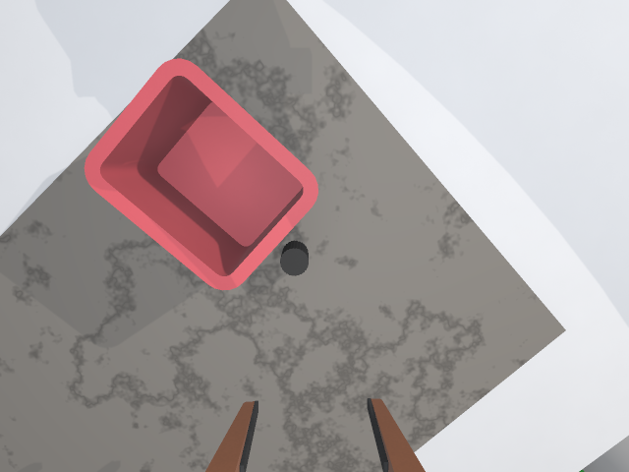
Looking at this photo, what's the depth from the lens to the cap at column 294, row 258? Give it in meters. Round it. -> ~0.25 m
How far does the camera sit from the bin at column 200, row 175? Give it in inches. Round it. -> ~10 in
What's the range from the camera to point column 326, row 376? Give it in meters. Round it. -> ~0.29 m
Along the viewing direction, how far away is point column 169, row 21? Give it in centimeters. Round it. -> ~24 cm
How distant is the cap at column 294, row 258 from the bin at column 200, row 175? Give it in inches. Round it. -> ~3 in
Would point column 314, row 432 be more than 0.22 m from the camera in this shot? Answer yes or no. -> yes
